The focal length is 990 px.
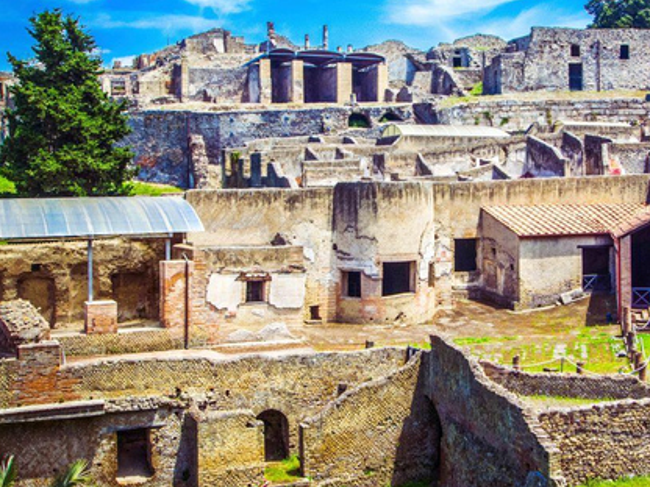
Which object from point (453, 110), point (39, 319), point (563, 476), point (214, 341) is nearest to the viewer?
point (563, 476)

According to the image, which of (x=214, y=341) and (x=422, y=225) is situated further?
(x=422, y=225)

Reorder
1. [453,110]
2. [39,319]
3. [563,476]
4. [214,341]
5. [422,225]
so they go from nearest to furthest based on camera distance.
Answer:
[563,476] → [39,319] → [214,341] → [422,225] → [453,110]

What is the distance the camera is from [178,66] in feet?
167

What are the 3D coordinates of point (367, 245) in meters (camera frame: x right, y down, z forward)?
(1.11, 0.06, 25.43)

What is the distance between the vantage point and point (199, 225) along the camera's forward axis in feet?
73.4

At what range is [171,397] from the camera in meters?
18.6

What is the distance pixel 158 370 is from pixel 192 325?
3.00 m

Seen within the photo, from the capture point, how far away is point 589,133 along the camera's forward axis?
1505 inches

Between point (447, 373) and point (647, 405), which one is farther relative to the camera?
point (447, 373)

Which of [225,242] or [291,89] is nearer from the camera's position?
[225,242]

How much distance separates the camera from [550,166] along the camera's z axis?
109ft

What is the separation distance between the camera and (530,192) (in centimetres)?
2836

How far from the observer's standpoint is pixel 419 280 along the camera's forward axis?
25874mm

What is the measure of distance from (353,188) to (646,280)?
8.81 m

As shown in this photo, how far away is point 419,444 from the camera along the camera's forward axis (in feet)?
63.6

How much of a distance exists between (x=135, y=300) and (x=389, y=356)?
6700 millimetres

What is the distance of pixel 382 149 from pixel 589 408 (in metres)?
20.1

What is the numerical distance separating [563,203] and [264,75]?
2180 cm

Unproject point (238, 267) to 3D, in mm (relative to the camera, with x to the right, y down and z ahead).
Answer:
(-2013, 569, 23441)

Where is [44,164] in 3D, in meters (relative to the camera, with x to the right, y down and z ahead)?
(-8.27, -2.34, 30.24)

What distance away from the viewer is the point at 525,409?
15194 mm

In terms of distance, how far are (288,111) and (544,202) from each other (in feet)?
54.2
